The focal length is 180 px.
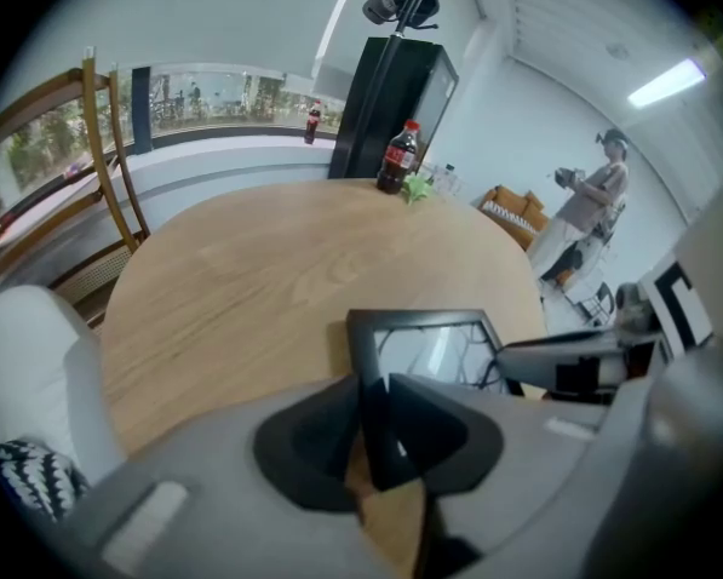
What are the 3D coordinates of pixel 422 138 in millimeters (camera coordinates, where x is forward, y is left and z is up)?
(764, -314, 791)

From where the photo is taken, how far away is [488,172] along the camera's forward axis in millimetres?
2118

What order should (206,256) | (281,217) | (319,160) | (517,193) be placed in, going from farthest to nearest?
1. (517,193)
2. (319,160)
3. (281,217)
4. (206,256)

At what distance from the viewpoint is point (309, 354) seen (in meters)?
0.115

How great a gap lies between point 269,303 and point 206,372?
6.3 centimetres

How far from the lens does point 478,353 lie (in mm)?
136

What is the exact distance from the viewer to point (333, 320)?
13.6 centimetres

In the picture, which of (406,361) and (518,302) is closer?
(406,361)

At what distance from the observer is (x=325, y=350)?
4.70 inches

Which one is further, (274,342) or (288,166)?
(288,166)

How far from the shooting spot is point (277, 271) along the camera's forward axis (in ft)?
0.485

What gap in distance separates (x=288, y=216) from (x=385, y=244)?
4.91 inches

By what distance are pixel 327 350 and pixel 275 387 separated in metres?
0.040

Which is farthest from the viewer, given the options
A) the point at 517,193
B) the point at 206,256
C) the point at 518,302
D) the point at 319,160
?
the point at 517,193

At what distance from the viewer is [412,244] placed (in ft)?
0.820

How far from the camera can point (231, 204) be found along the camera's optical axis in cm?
18.7

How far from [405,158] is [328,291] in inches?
12.56

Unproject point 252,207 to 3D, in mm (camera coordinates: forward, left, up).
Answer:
(195, 134, 100)

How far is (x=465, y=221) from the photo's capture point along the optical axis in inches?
17.36

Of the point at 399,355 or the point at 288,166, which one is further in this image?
the point at 288,166

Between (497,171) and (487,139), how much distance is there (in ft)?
1.625

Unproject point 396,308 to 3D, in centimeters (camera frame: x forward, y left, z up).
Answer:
(16.3, -3.2, -1.7)

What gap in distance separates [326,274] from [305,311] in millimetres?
44
